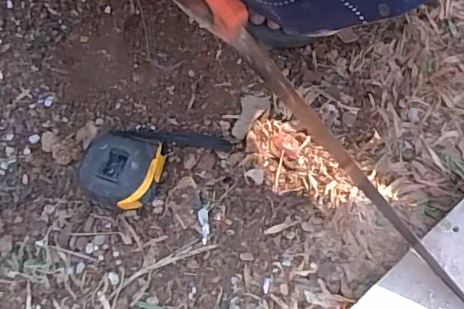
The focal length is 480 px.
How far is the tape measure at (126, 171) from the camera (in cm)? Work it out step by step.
Edges: (81, 160), (159, 181)
True span ≈ 8.3 cm
Apparent span = √((159 − 81)² + (181 − 160)²) = 81 px
Distance = focal length × true span ÷ apparent span = 480 × 8.3 ÷ 81 = 49.2 cm
